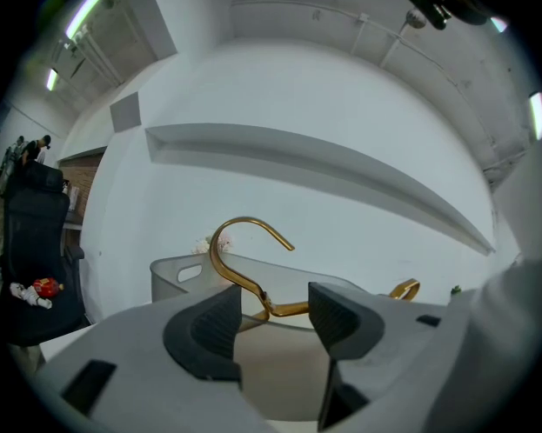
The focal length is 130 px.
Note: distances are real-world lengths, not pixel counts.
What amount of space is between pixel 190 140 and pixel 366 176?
981mm

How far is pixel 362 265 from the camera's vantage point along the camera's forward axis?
539mm

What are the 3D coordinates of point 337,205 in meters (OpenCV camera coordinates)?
(0.316, -0.052, 0.576)

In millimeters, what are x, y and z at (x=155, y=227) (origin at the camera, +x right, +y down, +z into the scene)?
(-622, 57, 575)

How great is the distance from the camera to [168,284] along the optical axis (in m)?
0.12

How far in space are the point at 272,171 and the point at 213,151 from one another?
1.111 feet

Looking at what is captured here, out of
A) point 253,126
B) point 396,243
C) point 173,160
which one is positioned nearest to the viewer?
point 253,126

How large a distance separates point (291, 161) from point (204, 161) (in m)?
0.45

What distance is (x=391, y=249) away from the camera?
1.787 feet

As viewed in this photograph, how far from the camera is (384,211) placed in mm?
570

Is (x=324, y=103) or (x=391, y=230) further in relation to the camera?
(x=391, y=230)

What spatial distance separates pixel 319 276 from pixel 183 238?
2.006 feet

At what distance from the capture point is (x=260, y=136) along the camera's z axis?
526 millimetres

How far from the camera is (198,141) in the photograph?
2.019 feet

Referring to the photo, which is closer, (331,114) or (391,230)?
(331,114)

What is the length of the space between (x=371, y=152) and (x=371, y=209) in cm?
28.7

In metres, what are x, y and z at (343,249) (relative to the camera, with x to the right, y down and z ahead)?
(0.334, 0.152, 0.550)

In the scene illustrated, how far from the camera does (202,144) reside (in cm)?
63.1

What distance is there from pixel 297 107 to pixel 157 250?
0.98 meters

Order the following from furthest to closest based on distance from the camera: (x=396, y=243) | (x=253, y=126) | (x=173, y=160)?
(x=173, y=160), (x=396, y=243), (x=253, y=126)

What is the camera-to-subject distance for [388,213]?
0.57 meters

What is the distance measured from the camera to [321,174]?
0.60m

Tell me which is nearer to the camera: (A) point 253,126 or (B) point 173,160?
(A) point 253,126
